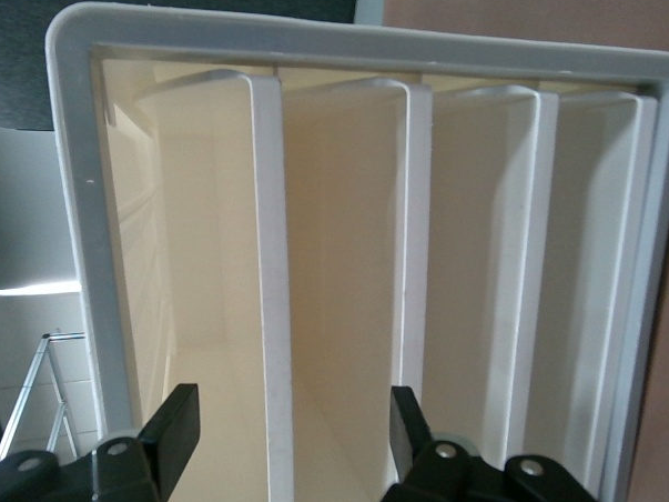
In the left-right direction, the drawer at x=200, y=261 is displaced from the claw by 13.7 cm left.
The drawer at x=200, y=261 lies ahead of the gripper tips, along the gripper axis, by 36.8 cm.
